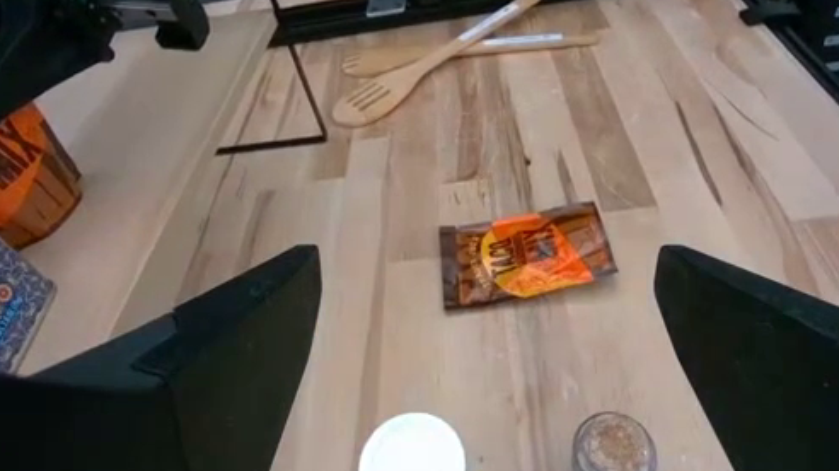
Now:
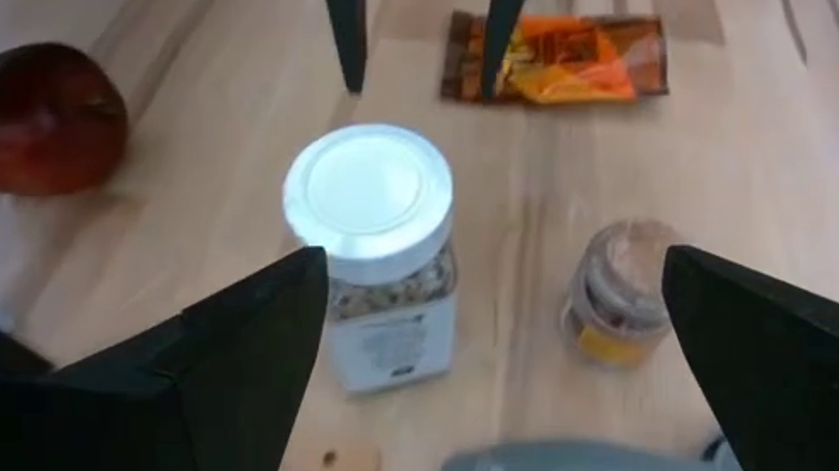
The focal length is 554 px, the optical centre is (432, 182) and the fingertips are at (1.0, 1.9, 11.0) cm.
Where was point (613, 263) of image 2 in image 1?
[591, 458]
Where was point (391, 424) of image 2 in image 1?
out of view
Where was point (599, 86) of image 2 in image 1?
[563, 276]
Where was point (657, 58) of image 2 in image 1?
[602, 244]
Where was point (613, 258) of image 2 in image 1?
[590, 454]
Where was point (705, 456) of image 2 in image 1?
out of view
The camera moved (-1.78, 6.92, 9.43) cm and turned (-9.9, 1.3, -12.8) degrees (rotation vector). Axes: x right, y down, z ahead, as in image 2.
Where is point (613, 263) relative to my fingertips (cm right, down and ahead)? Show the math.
In image 1: (591, 458)
Lens distortion: small
With the camera's turn undone = (591, 458) rotated by (9.9, -1.3, 12.8) degrees = (517, 371)
Parallax in y = 371 − 263 = 108 px
Pixels from centre = 371 − 182 = 189 px
Depth = (focal length × move down − pixels from centre × move ahead) / parallax = (554 × 6.92 − 189 × 9.43) / 108 = (3833.68 − 1782.27) / 108 = 2051.41 / 108 = 19.0 cm
Right of the camera = (x − centre x) × depth / focal length = (613 − 432) × 19.0 / 554 = 6.2 cm
Down from the camera = (y − centre y) × depth / focal length = (263 − 182) × 19.0 / 554 = 2.8 cm
From the fingertips = (right, down, depth) − fingertips = (6.2, 2.8, 19.0) − (1.0, 1.9, 11.0) = (5.2, 0.9, 8.0) cm
Between the fingers? no
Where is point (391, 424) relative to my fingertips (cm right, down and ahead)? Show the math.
In image 1: out of view, so can't triangulate
Depth ≈ 20.8 cm
Right of the camera = (x − centre x) × depth / focal length = (391 − 432) × 20.8 / 554 = -1.5 cm
Down from the camera = (y − centre y) × depth / focal length = (424 − 182) × 20.8 / 554 = 9.1 cm
From the fingertips = (right, down, depth) − fingertips = (-1.5, 9.1, 20.8) − (1.0, 1.9, 11.0) = (-2.5, 7.2, 9.8) cm
Between the fingers? no
